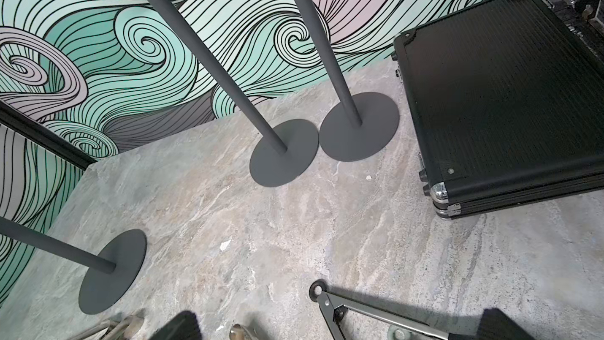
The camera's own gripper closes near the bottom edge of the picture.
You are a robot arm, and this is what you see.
Quick one: fingertip distance to the black case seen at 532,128, in mm? Answer in a sentence. -> From the end effector fingertips to the black case it is 309 mm.
Tell me the sideways offset of the pole seen at 205,55 relative to the end effector. Answer in mm. Answer in a sentence. -> The left/right displacement of the pole seen at 205,55 relative to the tool tip is 162 mm left.
What's the remaining forward stroke to the pole seen at 205,55, in mm? Answer in a sentence. -> In the pointing direction, the distance still to close between the jaws and the pole seen at 205,55 is 309 mm.
Based on the wrist camera, what up or down move of the end effector aligns it with the pole seen at 205,55, in mm? Answer in a sentence. -> The up/down move of the end effector in its own frame that lines it up with the pole seen at 205,55 is 41 mm up.
